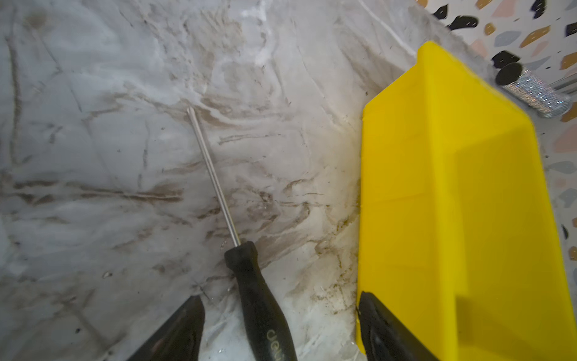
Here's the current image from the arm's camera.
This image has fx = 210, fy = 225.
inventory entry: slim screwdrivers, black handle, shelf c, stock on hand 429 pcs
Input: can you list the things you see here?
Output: a screwdriver, a yellow bin, a marbled surface, a small metallic thing with a dark end, a terrazzo-like patterned area and two dark gripper tips.
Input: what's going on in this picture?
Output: a screwdriver with a dark handle lies on a marbled surface next to a yellow bin, with dark gripper fingertips at the bottom edge.
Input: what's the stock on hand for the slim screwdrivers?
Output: 429 pcs
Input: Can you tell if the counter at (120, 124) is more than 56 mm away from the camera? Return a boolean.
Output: true
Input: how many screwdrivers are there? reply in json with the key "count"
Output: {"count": 1}
